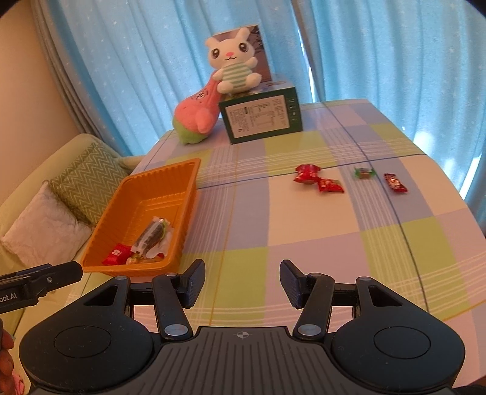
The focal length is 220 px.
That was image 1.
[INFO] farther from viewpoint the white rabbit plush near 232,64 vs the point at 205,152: The point at 205,152.
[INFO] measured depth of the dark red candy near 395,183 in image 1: 13.7 in.
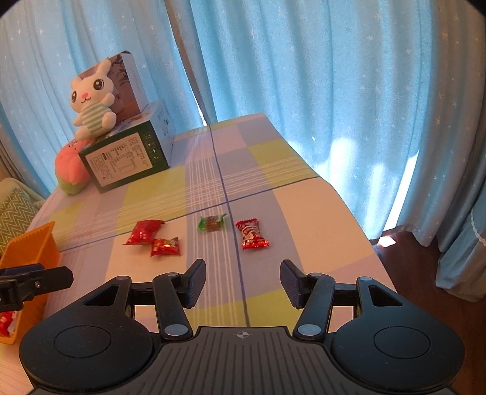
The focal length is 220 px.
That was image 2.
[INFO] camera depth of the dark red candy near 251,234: 11.8 in.
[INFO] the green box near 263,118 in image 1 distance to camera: 22.2 in.
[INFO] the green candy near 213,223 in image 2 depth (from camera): 13.3 in.
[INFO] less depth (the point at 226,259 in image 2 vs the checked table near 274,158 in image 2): The point at 226,259 in image 2.
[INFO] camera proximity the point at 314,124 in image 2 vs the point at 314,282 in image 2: The point at 314,282 in image 2.
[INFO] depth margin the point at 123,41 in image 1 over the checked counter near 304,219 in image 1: 16.6 in.
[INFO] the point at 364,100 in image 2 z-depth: 24.9 in.
